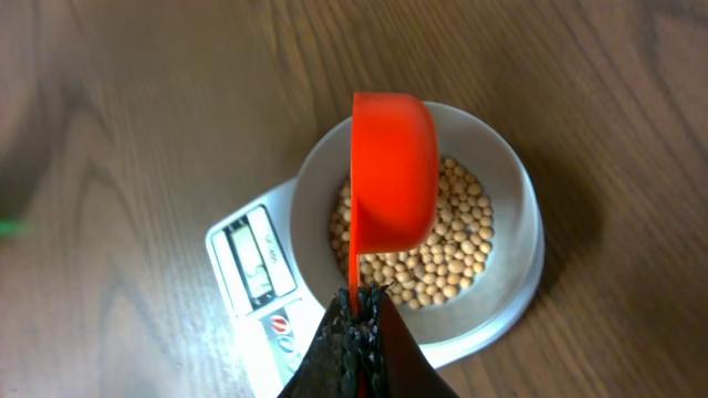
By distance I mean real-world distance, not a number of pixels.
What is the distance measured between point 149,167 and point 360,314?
0.309m

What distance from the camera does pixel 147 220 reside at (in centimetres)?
31.6

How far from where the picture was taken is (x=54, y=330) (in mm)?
320

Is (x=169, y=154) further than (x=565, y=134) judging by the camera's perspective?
Yes

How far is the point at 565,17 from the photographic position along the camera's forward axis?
10.07 inches

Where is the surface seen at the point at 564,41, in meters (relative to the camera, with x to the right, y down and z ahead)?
(0.152, -0.110, 0.253)

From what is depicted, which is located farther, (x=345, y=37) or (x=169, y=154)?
(x=169, y=154)

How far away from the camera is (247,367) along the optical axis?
25.0 cm

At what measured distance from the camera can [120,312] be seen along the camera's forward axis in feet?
1.002

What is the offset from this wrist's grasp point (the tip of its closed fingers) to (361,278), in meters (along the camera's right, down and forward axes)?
(0.006, 0.012, 0.111)

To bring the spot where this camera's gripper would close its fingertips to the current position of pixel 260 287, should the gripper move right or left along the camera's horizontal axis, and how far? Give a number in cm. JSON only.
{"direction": "left", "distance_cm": 6.4}

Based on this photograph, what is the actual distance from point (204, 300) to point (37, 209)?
219 millimetres

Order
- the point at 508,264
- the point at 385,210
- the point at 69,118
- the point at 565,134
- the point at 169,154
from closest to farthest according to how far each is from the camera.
the point at 385,210 < the point at 508,264 < the point at 565,134 < the point at 169,154 < the point at 69,118

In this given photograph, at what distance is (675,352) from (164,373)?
34.6 centimetres

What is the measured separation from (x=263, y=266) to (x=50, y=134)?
11.79 inches

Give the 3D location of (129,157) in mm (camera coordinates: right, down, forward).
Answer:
(-208, -37, 336)

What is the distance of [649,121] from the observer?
22.9 cm

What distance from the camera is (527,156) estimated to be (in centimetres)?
24.4

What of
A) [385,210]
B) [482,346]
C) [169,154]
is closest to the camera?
[385,210]

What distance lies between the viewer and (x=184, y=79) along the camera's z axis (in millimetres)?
338

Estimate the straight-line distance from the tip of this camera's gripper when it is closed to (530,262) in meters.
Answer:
0.098

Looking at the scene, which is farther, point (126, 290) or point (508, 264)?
point (126, 290)

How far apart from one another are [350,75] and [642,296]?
0.248 m

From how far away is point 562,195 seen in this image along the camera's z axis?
9.18 inches

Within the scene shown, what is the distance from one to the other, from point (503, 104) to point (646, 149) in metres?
0.091

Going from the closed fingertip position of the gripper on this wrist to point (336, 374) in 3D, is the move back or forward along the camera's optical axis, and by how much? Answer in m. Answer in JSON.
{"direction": "back", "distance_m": 0.033}

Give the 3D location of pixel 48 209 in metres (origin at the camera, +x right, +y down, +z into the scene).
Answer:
(-0.299, 0.012, 0.351)
